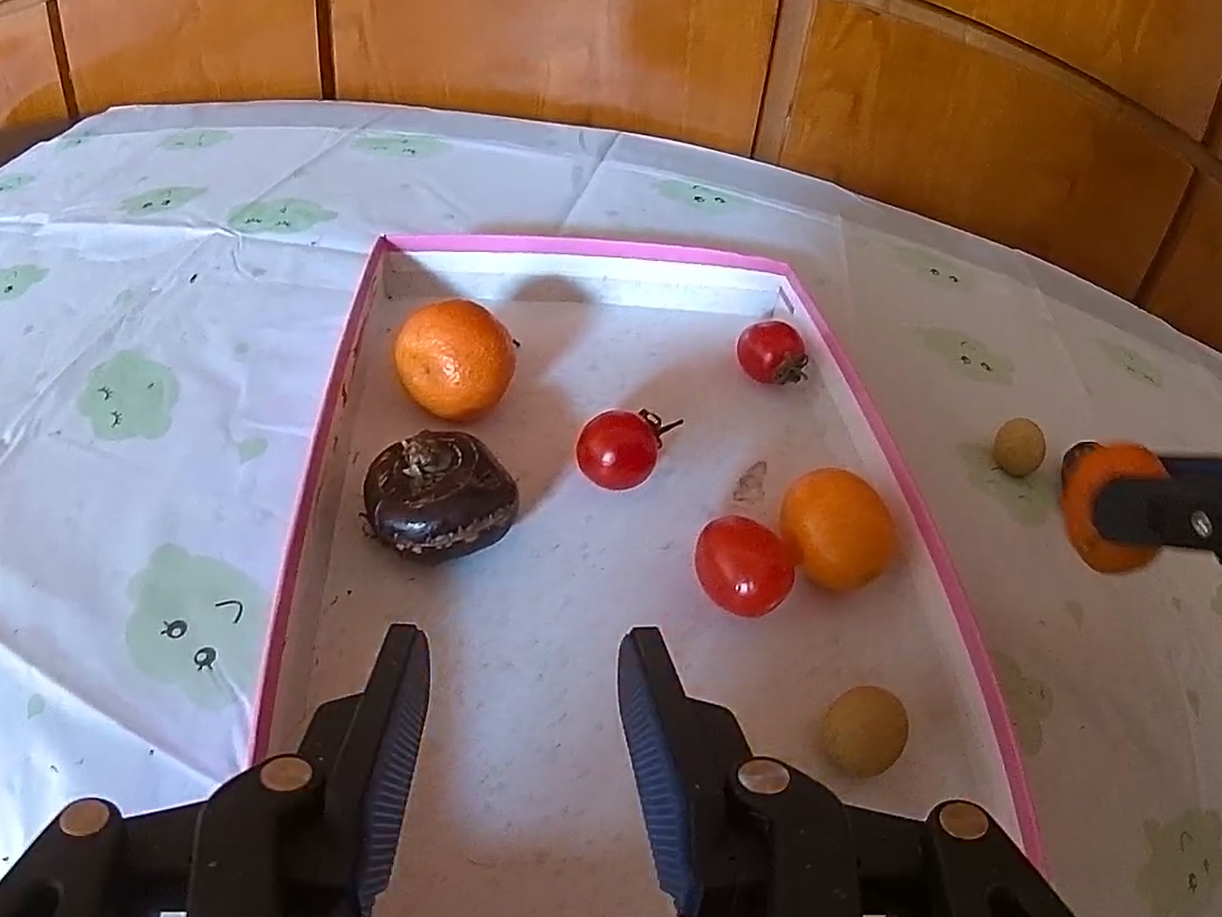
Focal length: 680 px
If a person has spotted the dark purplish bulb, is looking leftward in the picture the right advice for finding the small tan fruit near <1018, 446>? no
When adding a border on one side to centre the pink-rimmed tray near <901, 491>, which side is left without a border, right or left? left
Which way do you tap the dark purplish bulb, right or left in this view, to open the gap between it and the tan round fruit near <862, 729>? left
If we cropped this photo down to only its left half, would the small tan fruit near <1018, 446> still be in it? no
